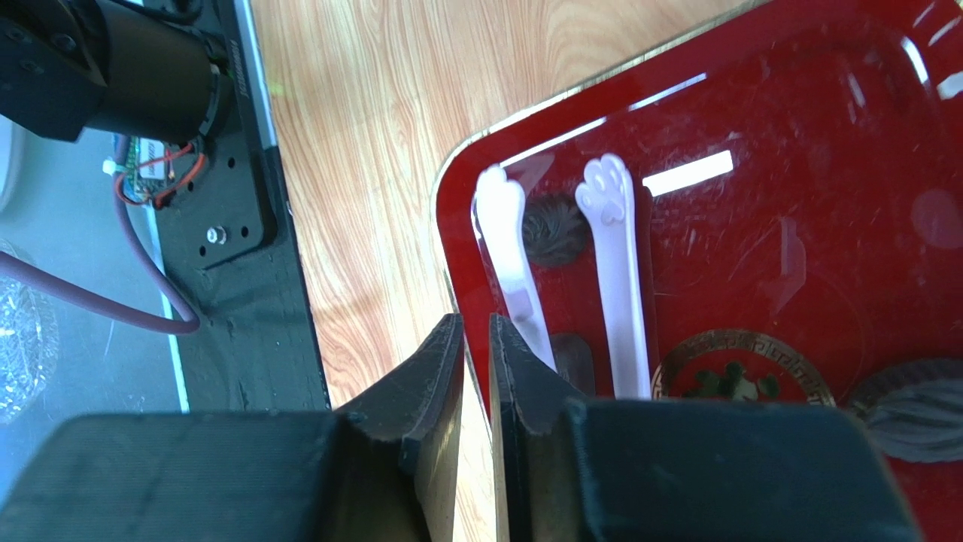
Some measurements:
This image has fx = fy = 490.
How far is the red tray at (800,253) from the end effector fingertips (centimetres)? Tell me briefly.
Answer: approx 10.5 centimetres
